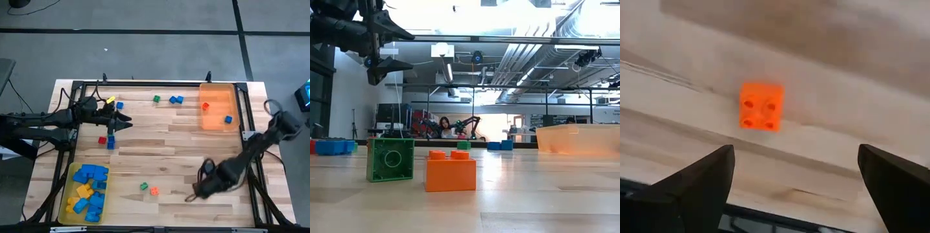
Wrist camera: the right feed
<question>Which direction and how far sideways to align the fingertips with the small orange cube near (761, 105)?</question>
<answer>Left by 2.3 cm</answer>
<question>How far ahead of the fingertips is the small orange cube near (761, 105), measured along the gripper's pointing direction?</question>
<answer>Roughly 4.4 cm</answer>
